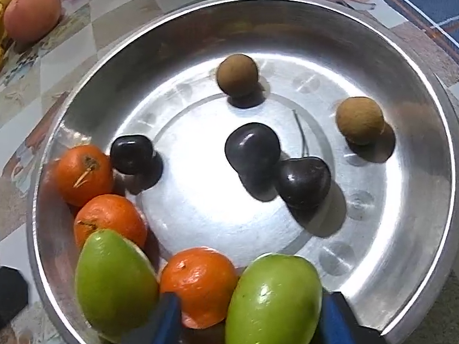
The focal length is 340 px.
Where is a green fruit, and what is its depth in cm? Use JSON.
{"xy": [274, 307], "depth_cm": 12.1}
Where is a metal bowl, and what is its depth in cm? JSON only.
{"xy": [383, 236], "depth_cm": 15.2}
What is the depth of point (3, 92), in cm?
27.5
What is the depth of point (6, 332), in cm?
18.4
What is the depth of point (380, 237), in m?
0.153
